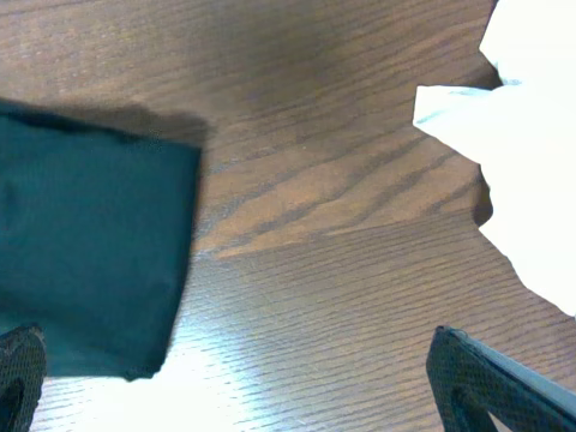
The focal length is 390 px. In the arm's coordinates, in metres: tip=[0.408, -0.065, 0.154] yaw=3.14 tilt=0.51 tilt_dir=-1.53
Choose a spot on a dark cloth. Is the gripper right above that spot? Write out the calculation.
Dark cloth: at (24, 205)
Where the gripper would land: (242, 287)
Offset right in the picture: about -0.145 m
Offset up in the picture: about 0.054 m
Picture right, in the arm's axes = (cos(yaw), sin(yaw)) = (cos(3.14), sin(3.14)) = (-1.000, 0.002)
Picture up, in the arm's axes = (-sin(yaw), cos(yaw)) = (-0.002, -1.000)
Move = offset right * picture right + offset up * picture up = -0.145 * (-1.000, 0.002) + 0.054 * (-0.002, -1.000) = (0.145, -0.054) m
Target = tip + move = (0.408, -0.065) + (0.145, -0.054) = (0.553, -0.119) m
Length of the move = sqrt(0.145^2 + (-0.054)^2) = 0.155 m
Lined up (within 0.02 m)? 0.155 >= 0.02, so no
